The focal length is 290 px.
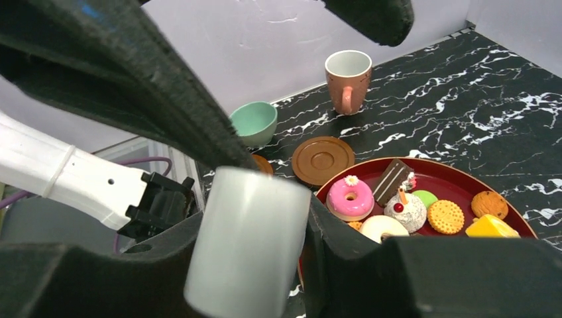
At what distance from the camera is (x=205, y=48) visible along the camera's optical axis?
0.552m

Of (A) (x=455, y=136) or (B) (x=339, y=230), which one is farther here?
(A) (x=455, y=136)

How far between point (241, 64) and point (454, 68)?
45.4cm

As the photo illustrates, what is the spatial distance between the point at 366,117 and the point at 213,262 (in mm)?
534

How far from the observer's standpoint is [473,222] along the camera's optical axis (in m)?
0.402

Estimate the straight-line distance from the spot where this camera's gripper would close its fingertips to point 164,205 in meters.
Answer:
0.243

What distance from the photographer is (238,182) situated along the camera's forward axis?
0.240 ft

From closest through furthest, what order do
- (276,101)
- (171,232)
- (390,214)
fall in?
(171,232) < (390,214) < (276,101)

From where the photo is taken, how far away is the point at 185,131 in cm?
6.5

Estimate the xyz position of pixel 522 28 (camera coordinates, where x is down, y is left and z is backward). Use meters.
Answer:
(-0.283, -0.512, -0.604)

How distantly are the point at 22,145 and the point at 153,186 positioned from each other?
0.129m

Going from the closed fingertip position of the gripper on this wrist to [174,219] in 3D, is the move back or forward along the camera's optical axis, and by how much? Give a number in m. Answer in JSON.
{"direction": "forward", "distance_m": 0.202}

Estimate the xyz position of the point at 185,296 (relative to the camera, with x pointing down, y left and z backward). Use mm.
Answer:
(32, 23, -68)

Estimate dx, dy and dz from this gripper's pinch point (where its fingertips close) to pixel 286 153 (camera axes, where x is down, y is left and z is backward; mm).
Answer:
(-34, -17, -390)

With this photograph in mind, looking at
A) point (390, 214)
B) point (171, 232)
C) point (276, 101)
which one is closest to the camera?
point (171, 232)

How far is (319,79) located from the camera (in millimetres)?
699

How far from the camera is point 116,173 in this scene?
32.7 cm

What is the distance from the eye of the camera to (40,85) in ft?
0.273

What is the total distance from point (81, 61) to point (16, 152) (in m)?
0.294

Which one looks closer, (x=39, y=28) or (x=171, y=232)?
(x=39, y=28)

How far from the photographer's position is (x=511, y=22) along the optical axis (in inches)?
24.42

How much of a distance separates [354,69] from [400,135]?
148 mm

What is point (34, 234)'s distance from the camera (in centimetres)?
51.6

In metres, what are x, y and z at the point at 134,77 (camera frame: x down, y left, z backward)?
(-0.017, 0.029, -0.057)

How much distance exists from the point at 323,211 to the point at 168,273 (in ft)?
0.212

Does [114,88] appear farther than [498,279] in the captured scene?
Yes

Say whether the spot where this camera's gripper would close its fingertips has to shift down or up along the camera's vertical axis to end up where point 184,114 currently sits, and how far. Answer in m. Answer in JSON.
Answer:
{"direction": "up", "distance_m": 0.028}
